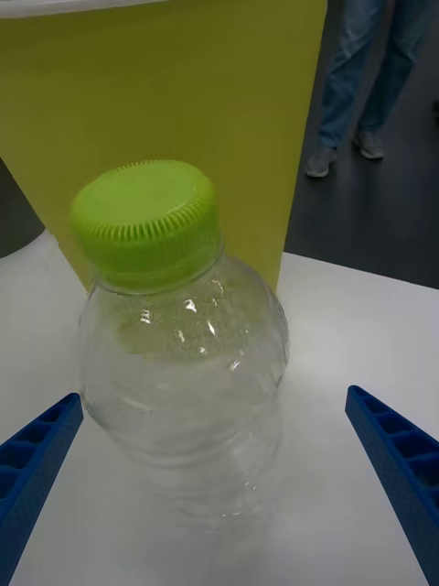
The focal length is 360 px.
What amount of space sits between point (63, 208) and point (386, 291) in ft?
0.889

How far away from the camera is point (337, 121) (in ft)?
6.139

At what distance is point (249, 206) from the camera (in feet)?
0.631

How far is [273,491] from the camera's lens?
0.716 feet

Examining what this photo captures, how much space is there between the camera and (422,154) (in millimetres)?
2074

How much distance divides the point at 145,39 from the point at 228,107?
4.0 cm

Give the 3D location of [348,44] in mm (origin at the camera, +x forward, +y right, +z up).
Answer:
(1580, 593, 1120)

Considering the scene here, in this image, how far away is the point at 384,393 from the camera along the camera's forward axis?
0.836 ft

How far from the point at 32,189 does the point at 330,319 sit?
0.781ft

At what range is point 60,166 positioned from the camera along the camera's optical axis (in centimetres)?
15.5

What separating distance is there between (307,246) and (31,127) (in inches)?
60.33

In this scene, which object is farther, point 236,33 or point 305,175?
point 305,175

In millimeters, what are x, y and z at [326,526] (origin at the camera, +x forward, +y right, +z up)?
(204, 63, -132)

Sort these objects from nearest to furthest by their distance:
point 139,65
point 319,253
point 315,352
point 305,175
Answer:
point 139,65, point 315,352, point 319,253, point 305,175

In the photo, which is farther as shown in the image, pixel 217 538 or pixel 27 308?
pixel 27 308

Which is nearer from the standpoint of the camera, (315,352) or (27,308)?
(315,352)

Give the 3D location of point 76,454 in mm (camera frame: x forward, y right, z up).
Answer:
(243, -95, -108)

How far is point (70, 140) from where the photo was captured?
0.469 feet

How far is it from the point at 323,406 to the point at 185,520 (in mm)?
117

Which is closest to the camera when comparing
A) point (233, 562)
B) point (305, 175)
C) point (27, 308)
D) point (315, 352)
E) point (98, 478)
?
point (233, 562)

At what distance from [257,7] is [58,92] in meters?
0.074

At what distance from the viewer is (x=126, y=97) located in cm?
12.8

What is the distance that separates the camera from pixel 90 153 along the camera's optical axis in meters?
0.147
